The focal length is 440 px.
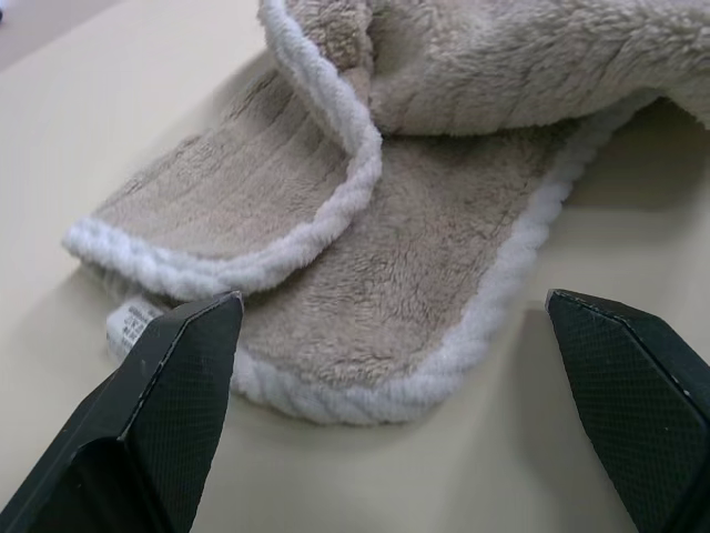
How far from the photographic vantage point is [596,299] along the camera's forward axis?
8.6 cm

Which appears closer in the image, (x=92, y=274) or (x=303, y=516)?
(x=303, y=516)

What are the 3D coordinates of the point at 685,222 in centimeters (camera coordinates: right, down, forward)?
(7.7, -1.1, 10.1)

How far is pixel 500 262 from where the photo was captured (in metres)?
0.101

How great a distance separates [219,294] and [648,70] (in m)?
0.096

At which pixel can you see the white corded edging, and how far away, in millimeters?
[332,200], 107 millimeters

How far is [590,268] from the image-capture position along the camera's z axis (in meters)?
0.099

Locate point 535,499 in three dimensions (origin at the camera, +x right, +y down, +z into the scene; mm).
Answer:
(32, 41, 78)

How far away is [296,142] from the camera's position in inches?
5.30

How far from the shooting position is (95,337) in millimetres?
117

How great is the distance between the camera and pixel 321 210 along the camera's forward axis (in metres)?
0.107

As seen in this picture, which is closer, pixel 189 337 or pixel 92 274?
pixel 189 337

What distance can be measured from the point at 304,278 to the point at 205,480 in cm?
4.7

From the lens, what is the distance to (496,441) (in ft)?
0.278

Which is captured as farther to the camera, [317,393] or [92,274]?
[92,274]

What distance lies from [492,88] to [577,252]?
4.3 cm

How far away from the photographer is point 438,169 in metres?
0.117
